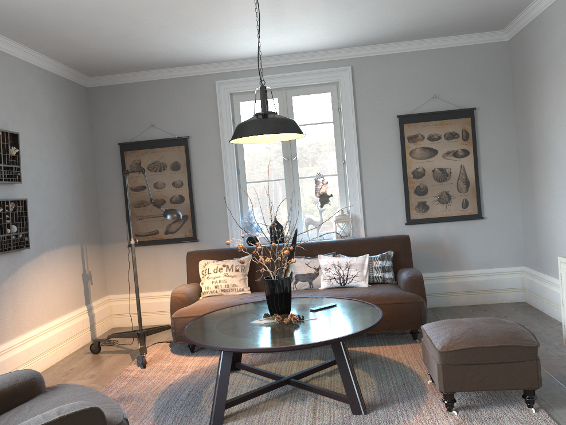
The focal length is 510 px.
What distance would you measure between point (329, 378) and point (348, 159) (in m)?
2.52

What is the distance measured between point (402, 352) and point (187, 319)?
1.75 meters

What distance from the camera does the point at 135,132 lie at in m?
5.54

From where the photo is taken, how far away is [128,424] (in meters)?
2.12

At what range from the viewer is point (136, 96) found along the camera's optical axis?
18.1ft

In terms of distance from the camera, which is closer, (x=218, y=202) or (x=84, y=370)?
(x=84, y=370)

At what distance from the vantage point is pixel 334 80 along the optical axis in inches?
209

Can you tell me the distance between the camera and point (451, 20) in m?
4.61

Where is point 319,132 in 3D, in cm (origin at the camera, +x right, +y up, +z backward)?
(38, 84, -540)

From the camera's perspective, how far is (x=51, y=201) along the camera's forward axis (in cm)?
468

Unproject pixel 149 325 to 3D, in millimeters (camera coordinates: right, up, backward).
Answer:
(-1457, -1235, -5552)

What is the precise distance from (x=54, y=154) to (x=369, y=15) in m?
3.13

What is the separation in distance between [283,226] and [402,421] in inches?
110

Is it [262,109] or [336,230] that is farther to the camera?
[336,230]

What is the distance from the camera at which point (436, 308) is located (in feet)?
17.1

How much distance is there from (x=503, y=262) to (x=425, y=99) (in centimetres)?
186

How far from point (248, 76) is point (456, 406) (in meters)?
3.83

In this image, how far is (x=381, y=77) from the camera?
527 cm

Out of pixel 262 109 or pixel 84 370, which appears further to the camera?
pixel 84 370

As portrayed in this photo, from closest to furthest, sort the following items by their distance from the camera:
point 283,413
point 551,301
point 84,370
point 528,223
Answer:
point 283,413 < point 84,370 < point 551,301 < point 528,223

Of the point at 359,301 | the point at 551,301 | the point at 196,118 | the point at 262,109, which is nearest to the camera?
the point at 262,109

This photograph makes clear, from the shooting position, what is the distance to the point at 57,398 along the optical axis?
235 centimetres

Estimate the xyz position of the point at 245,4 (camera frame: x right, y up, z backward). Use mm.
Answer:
(-284, 1558, -3817)
